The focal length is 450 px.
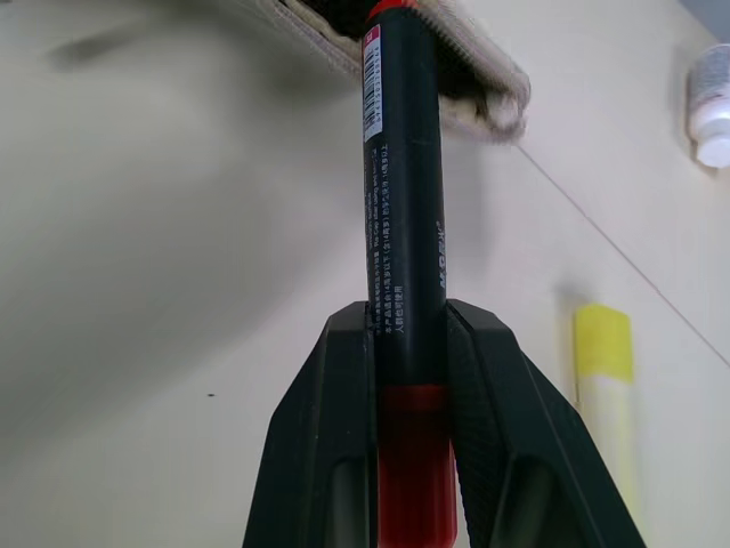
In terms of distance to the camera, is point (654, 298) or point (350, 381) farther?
point (654, 298)

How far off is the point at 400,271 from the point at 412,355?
0.02 metres

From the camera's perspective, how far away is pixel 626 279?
26.6 cm

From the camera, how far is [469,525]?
0.07 meters

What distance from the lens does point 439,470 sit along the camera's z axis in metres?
0.08

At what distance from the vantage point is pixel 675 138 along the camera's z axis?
0.36 meters

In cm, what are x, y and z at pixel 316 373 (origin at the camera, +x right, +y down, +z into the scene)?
(-0.7, 1.6, 7.1)

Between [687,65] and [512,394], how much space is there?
0.51 m

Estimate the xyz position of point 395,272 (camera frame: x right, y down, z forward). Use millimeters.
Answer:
(7, 0, 91)

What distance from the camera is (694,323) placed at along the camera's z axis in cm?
27.5

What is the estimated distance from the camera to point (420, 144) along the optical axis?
9.7 centimetres

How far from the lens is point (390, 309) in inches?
3.51

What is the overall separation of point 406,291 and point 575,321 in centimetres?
17.4

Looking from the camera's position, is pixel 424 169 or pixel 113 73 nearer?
pixel 424 169

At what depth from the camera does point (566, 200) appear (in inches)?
10.79

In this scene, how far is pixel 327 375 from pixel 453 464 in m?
0.03

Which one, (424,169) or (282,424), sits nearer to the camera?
(282,424)
